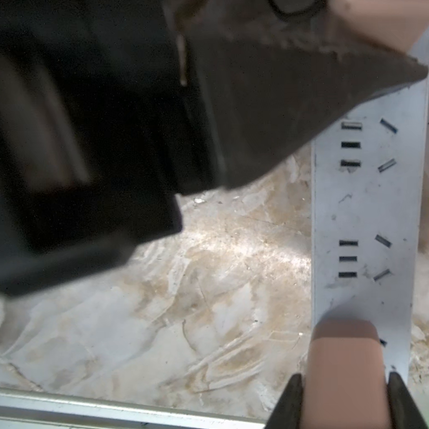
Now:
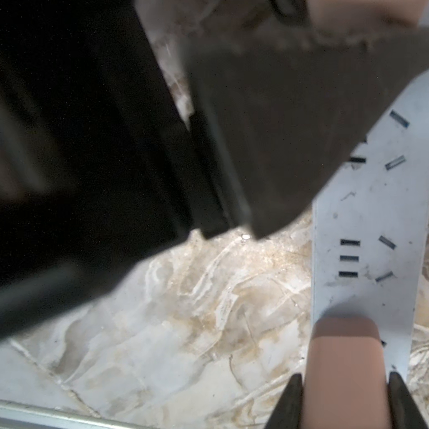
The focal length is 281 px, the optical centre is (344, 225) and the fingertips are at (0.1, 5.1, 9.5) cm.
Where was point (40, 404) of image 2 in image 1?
out of view
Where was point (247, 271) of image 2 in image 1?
[200, 235]
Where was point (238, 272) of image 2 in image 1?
[191, 236]
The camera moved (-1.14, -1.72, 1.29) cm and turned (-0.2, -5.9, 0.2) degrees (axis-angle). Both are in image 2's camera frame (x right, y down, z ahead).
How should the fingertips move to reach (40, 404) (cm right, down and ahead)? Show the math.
In image 1: out of view, so can't triangulate
Estimated depth ≈ 16.6 cm
Right of the camera ≈ -18.1 cm
Down from the camera ≈ 9.9 cm
Offset = (right, down, depth) − fingertips = (-18.1, 9.9, 16.6) − (0.1, 5.1, 9.5) = (-18.2, 4.8, 7.1) cm
Is that point where the fingertips would close? no
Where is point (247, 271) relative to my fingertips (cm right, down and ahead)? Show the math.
In image 1: (200, 235)
Lens distortion: small
Corrected for the turn = (200, 235) rotated by (0.2, 5.9, -0.2) degrees = (235, 234)
Disparity in y = 234 − 271 = -37 px
Pixels from centre = 234 − 225 = 9 px
Depth = (focal length × move down − pixels from centre × move ahead) ÷ disparity = (281 × (-1.72) − 9 × 1.29) ÷ (-37) = (-483.32 − 11.61) ÷ (-37) = -494.93 ÷ (-37) = 13.4 cm
Right of the camera = (x − centre x) × depth ÷ focal length = (247 − 344) × 13.4 ÷ 281 = -4.6 cm
Down from the camera = (y − centre y) × depth ÷ focal length = (271 − 225) × 13.4 ÷ 281 = 2.2 cm
Offset = (right, down, depth) − fingertips = (-4.6, 2.2, 13.4) − (0.1, 5.1, 9.5) = (-4.7, -2.9, 3.9) cm
Is that point where the fingertips would close? no
